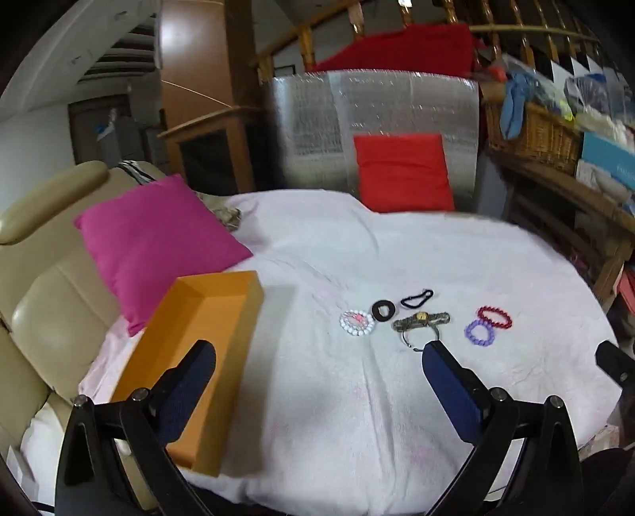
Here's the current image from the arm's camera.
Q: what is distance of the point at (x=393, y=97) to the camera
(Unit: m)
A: Estimated at 0.830 meters.
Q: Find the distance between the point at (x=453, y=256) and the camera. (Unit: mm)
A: 529 millimeters or so.
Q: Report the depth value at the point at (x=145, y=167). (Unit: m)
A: I'd say 0.799 meters.
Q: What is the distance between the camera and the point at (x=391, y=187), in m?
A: I'd estimate 0.891 meters.
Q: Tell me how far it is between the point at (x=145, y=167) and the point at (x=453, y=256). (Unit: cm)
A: It's about 119.0 centimeters.
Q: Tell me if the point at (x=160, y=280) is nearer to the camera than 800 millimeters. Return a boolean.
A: True
